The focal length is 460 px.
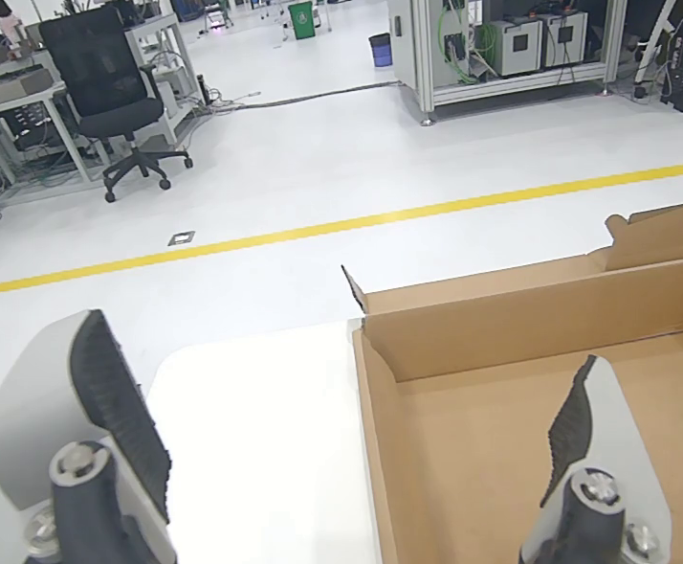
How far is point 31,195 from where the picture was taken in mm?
3332

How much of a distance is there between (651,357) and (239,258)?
6.103ft

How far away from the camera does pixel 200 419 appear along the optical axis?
41.0 centimetres

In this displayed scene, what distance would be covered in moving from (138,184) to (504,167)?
2312 mm

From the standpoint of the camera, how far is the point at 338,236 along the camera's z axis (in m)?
2.086

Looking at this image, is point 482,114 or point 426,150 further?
point 482,114

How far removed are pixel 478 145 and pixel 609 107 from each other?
35.37 inches

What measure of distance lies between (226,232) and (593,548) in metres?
2.368

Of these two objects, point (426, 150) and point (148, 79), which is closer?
point (426, 150)

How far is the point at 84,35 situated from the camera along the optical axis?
2789mm

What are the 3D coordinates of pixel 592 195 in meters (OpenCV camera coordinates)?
(1.102, -0.378, 2.033)

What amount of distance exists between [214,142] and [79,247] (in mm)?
1437

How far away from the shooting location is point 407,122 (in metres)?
3.119

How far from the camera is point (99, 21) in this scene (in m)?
2.801

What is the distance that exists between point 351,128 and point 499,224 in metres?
1.612

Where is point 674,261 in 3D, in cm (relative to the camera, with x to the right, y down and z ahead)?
(27.8, -1.8, 37.7)

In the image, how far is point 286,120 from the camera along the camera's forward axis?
3.656m

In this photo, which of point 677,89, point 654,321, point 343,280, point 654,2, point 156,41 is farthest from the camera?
point 156,41

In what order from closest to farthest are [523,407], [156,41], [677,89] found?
1. [523,407]
2. [677,89]
3. [156,41]

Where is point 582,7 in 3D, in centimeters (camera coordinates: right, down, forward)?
(167.3, -191.2, 329.0)

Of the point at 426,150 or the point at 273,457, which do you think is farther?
the point at 426,150

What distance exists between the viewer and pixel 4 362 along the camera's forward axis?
1766 millimetres

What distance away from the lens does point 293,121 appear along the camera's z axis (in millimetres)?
3618
